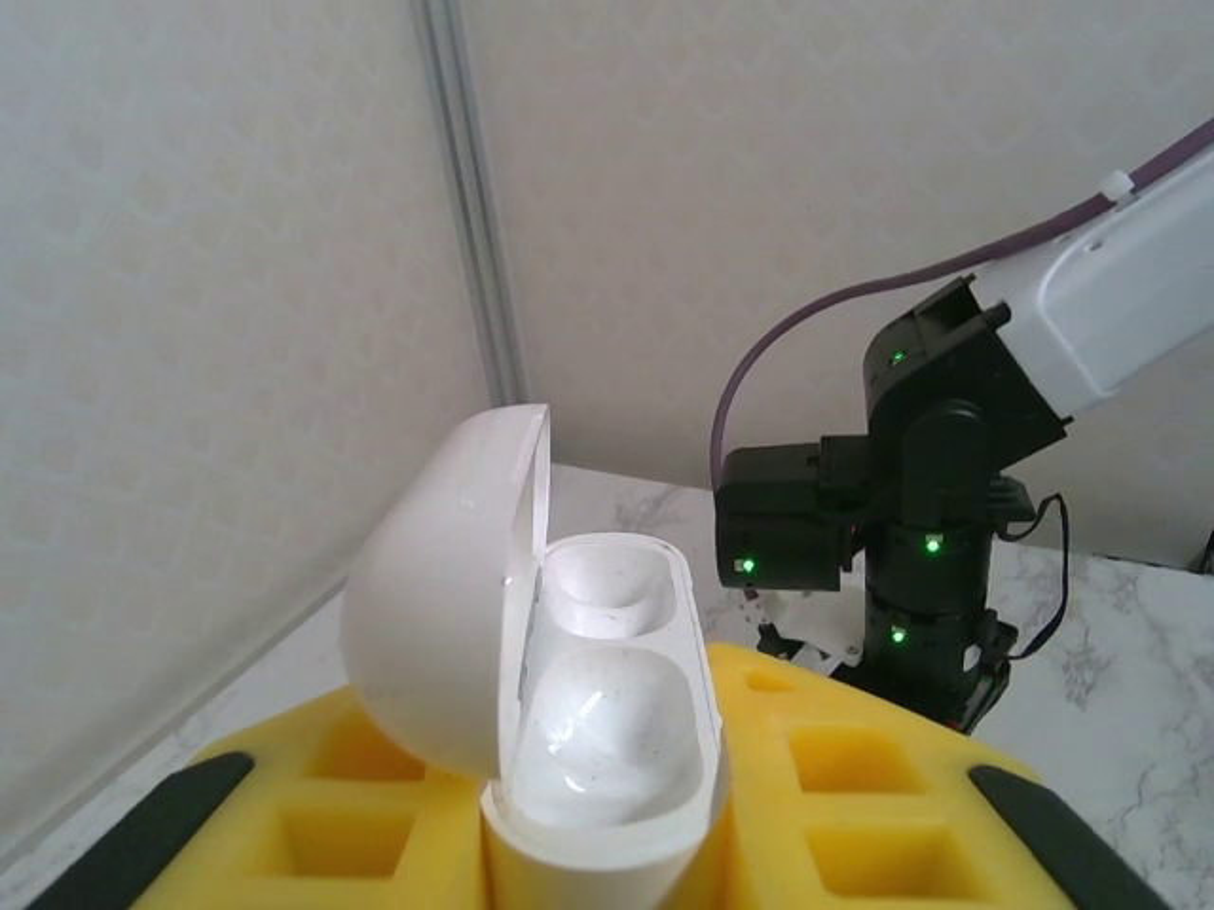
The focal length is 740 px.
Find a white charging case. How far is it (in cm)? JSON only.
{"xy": [537, 668], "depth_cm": 7.1}
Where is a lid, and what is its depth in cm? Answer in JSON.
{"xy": [441, 592], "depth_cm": 5.6}
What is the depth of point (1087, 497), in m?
0.67
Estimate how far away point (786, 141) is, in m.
0.65
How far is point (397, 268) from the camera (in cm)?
74.8
